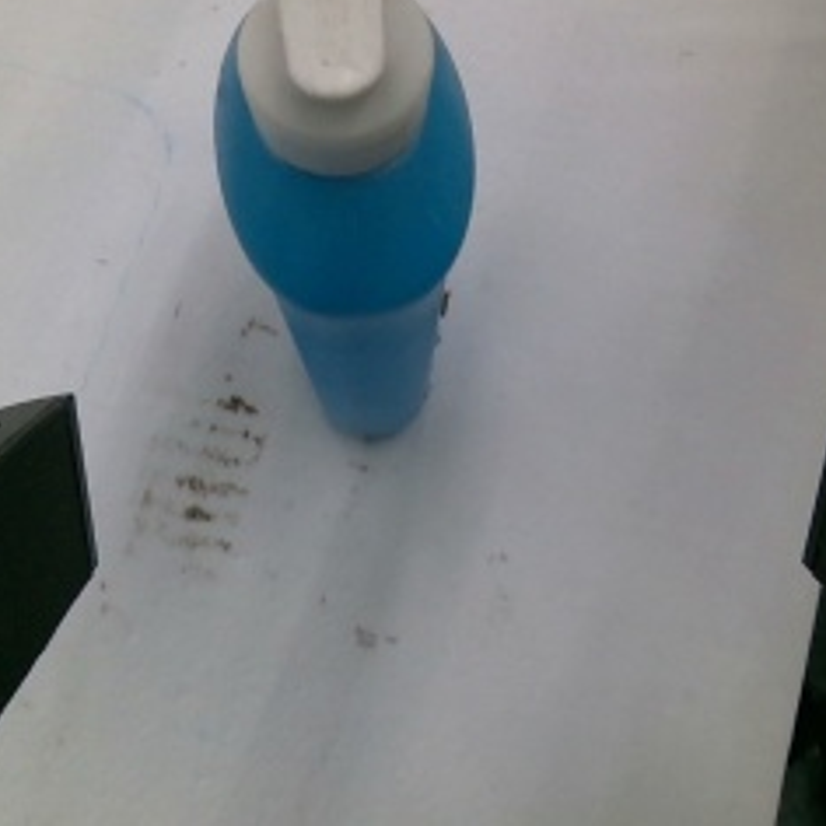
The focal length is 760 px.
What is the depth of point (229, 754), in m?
0.280
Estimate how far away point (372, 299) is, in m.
0.150
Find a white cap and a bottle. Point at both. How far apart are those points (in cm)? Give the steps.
White cap: at (334, 40), depth ≈ 11.3 cm
Bottle: at (341, 110), depth ≈ 11.8 cm
Difference across the image ≈ 0.9 cm
Depth difference = 11.8 - 11.3 = 0.5 cm
Distance = sqrt(difference across the image^2 + depth difference^2) = sqrt(0.9^2 + 0.5^2) = 1.0 cm
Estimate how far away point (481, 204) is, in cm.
32.2
